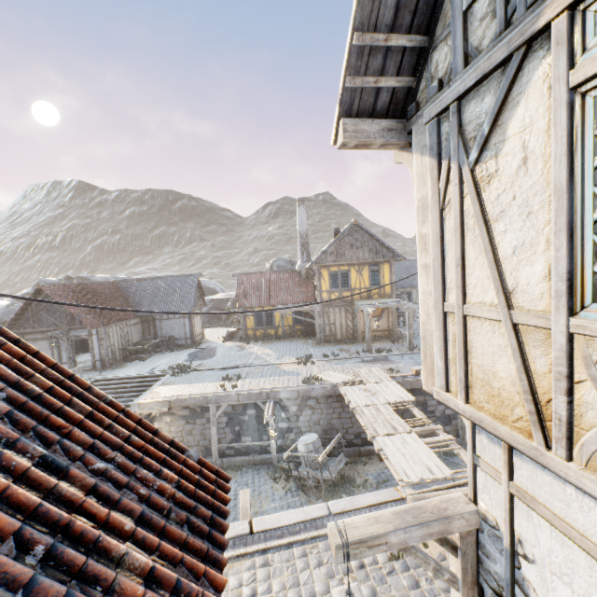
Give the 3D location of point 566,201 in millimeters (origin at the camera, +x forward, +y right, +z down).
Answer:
(1805, 1621, -589)

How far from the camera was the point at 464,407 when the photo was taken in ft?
9.25

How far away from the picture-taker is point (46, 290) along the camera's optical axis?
61.2 feet

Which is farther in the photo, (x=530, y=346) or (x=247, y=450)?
(x=247, y=450)

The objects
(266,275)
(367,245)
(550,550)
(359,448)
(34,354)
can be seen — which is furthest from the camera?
(266,275)

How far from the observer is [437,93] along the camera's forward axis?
2.96 metres

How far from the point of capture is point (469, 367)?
9.10 feet

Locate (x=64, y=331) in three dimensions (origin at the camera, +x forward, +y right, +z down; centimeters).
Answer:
(1939, -1518, 215)

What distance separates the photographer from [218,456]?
14078mm

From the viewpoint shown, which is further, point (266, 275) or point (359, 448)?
point (266, 275)

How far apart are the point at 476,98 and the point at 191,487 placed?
176 inches

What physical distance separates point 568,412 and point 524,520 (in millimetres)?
1366

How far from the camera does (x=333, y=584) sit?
525 centimetres

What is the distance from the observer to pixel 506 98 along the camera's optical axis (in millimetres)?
2168

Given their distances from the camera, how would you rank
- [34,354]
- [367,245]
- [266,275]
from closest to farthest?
[34,354]
[367,245]
[266,275]

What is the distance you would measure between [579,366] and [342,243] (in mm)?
20609

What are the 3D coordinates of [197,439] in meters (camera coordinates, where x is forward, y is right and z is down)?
(14.14, -4.79, 6.69)

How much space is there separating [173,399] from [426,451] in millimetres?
11037

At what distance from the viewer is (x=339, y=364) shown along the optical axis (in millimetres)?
17484

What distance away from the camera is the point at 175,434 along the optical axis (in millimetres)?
14156

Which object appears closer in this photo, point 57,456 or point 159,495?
point 57,456

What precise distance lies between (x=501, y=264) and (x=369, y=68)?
95.5 inches

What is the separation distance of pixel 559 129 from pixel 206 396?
14735 mm
